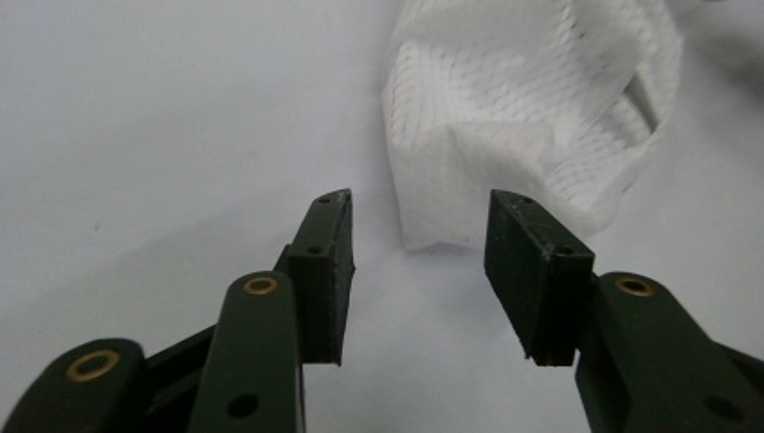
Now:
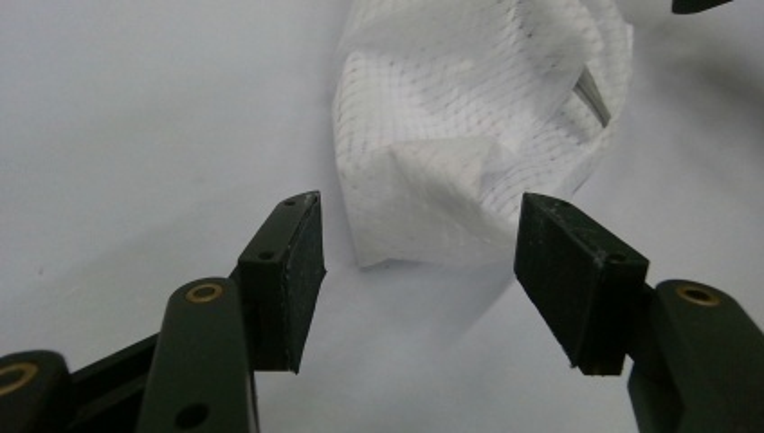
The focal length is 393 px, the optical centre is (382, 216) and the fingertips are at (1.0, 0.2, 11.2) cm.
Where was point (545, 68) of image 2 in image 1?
[595, 69]
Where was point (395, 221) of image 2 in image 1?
[447, 203]
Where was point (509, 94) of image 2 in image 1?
[556, 94]
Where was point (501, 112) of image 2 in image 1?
[548, 111]
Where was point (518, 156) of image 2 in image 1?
[568, 151]
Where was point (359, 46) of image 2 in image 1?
[413, 36]
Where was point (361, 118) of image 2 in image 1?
[415, 102]
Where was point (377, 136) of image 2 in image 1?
[431, 119]
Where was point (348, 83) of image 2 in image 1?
[402, 70]
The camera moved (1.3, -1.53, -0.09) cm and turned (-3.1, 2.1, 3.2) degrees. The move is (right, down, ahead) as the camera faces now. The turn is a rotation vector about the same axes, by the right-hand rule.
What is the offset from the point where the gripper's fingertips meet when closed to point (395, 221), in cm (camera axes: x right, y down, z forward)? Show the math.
Same point in image 1: (447, 203)
Lens distortion: small
Without the rotation = (447, 203) rotated by (3.1, -2.1, -3.2) degrees = (431, 179)
Shift in y = 179 - 221 = -42 px
Pixels from centre = 179 - 216 = -37 px
Depth = (focal length · move down - pixels from centre · move ahead) / shift = (393 · (-1.53) - (-37) · (-0.09)) / (-42) = (-601.29 - 3.33) / (-42) = -604.62 / (-42) = 14.4 cm
Right of the camera = (x - centre x) · depth / focal length = (395 - 382) · 14.4 / 393 = 0.5 cm
Down from the camera = (y - centre y) · depth / focal length = (221 - 216) · 14.4 / 393 = 0.2 cm
From the fingertips = (right, down, depth) - fingertips = (0.5, 0.2, 14.4) - (1.0, 0.2, 11.2) = (-0.5, 0.0, 3.2) cm
Between the fingers? no
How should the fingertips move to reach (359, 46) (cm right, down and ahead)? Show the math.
Same point in image 1: (413, 36)
Lens distortion: small
Without the rotation = (413, 36) rotated by (3.1, -2.1, -3.2) degrees = (388, 9)
Shift in y = 9 - 46 = -37 px
Pixels from centre = 9 - 216 = -207 px
Depth = (focal length · move down - pixels from centre · move ahead) / shift = (393 · (-1.53) - (-207) · (-0.09)) / (-37) = (-601.29 - 18.63) / (-37) = -619.92 / (-37) = 16.8 cm
Right of the camera = (x - centre x) · depth / focal length = (359 - 382) · 16.8 / 393 = -1.0 cm
Down from the camera = (y - centre y) · depth / focal length = (46 - 216) · 16.8 / 393 = -7.3 cm
From the fingertips = (right, down, depth) - fingertips = (-1.0, -7.3, 16.8) - (1.0, 0.2, 11.2) = (-2.0, -7.5, 5.6) cm
Between the fingers? no
